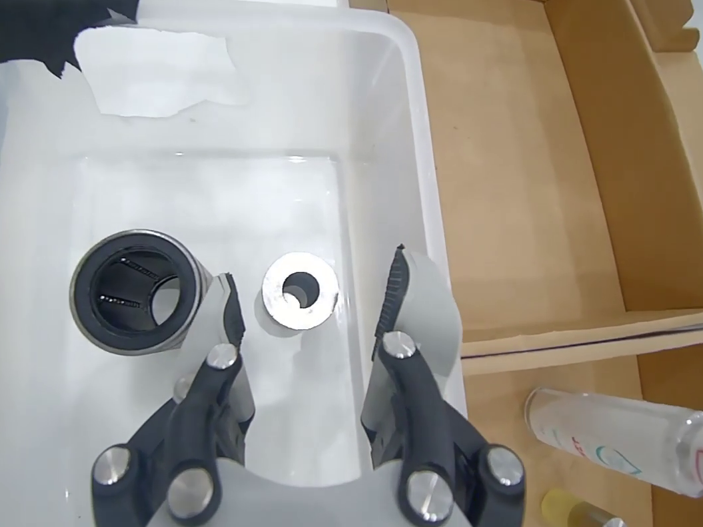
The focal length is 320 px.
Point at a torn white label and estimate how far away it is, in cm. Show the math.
Position in the image: (154, 78)
Opposite edges: (82, 72), (236, 72)
Apparent span = 236 - 82 = 154 px
Actual span: about 7.0 cm
Distance from the camera = focal length * actual span / apparent span = 320 * 7.0 / 154 = 14.5 cm
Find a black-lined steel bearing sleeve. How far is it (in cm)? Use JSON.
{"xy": [134, 298], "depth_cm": 16.3}
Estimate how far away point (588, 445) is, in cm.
16.6
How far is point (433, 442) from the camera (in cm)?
6.6
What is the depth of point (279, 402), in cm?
19.5
